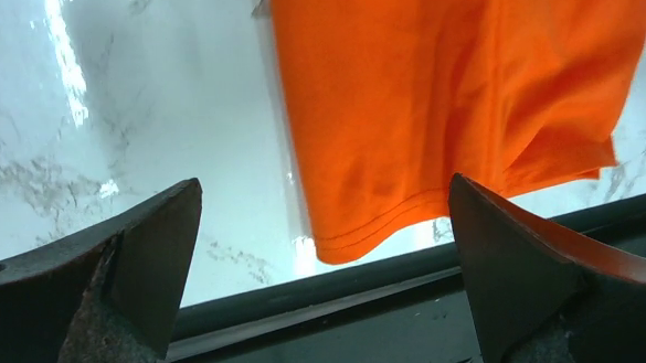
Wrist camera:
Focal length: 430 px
- Where is the fabric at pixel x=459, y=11 left-right relative to the gripper fingers, and how far? In centimetres, please. Reply in plain English.
- About 5.9 centimeters to the right, I think.
- What's the approach-axis offset to the fabric from the fingertips? In centimetres, please. Reply in plain English.
- 8.0 centimeters along the approach axis.
